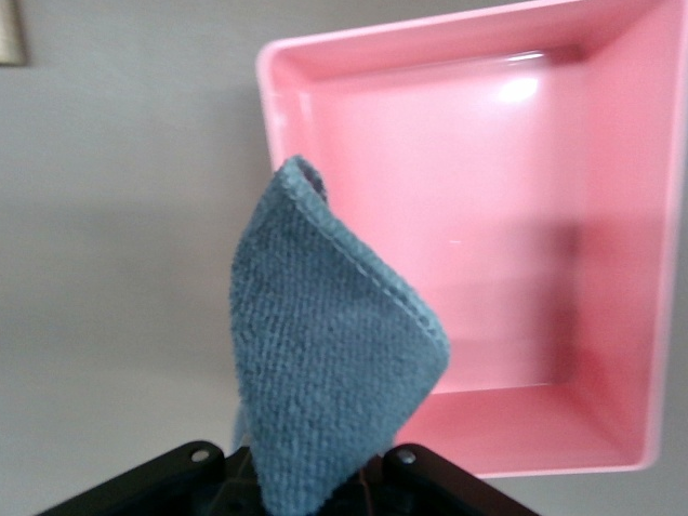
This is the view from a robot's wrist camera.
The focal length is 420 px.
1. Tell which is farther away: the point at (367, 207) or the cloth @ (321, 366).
The point at (367, 207)
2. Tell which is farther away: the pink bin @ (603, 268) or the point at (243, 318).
The pink bin @ (603, 268)
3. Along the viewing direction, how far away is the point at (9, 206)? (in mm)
Approximately 384 mm
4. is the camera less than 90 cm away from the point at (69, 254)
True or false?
True
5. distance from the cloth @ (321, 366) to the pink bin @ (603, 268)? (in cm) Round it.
Approximately 32 cm
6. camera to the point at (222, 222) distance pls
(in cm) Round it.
Approximately 38 cm
